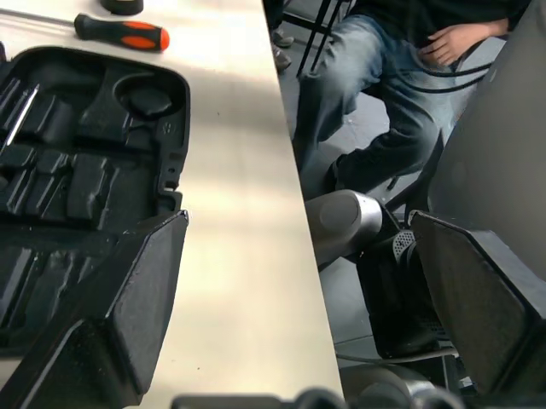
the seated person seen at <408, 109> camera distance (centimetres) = 89
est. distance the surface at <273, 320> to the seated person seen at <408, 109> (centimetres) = 82
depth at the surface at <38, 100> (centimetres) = 26
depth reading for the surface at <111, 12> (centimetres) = 37
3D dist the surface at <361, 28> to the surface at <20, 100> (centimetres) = 83
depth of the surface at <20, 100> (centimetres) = 25
